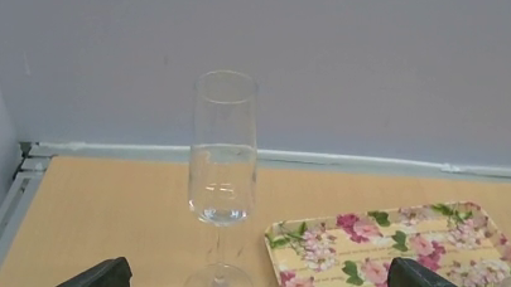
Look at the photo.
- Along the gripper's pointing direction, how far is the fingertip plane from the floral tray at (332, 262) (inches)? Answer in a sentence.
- In the pointing direction, the distance still to close between the jaws and the floral tray at (332, 262) is 9.1 in.
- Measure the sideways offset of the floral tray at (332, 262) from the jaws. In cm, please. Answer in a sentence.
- To line the gripper up with the floral tray at (332, 262), it needs to move 6.8 cm to the right.
